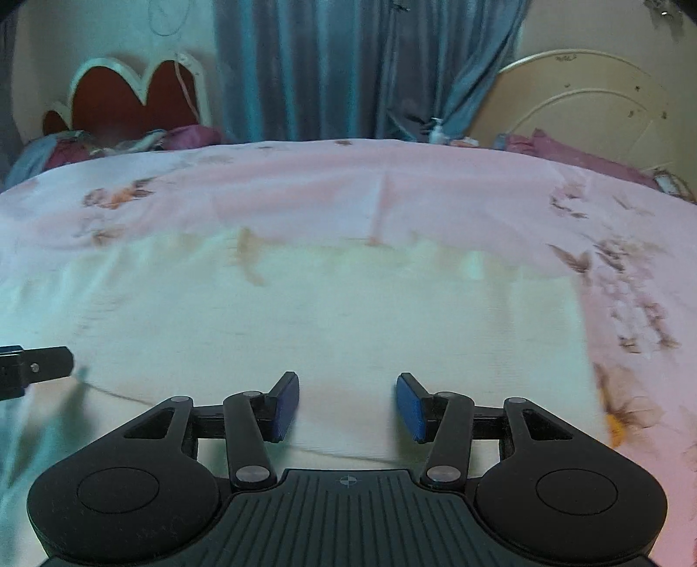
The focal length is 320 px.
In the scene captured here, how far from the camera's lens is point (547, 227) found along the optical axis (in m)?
0.291

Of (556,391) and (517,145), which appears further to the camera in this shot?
(517,145)

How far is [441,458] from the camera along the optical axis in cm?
6.4

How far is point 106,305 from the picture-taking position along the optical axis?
211mm

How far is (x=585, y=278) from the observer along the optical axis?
0.244 metres

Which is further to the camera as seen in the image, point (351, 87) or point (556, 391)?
point (351, 87)

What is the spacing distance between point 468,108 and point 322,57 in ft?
2.177

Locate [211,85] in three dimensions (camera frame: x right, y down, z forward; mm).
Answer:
(-651, -1033, 1201)

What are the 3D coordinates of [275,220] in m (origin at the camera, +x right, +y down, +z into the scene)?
(-0.066, -0.074, 0.284)

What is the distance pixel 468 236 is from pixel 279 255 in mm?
164

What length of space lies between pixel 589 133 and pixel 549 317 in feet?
5.405

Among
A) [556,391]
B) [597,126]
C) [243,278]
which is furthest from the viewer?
[597,126]

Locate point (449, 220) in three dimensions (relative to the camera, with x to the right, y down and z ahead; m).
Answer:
(0.094, -0.075, 0.286)

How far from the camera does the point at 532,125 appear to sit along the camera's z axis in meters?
1.189

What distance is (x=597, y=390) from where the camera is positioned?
0.161 meters

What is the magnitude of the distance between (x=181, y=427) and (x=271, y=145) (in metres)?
0.416

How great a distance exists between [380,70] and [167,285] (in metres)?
1.329

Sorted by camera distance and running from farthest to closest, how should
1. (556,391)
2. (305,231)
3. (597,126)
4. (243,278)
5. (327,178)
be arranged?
(597,126) → (327,178) → (305,231) → (243,278) → (556,391)

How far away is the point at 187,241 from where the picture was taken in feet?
0.865

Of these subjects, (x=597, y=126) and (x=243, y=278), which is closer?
(x=243, y=278)

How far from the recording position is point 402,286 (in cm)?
22.3

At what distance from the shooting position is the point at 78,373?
16.7 centimetres

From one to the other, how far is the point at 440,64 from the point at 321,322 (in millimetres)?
1399
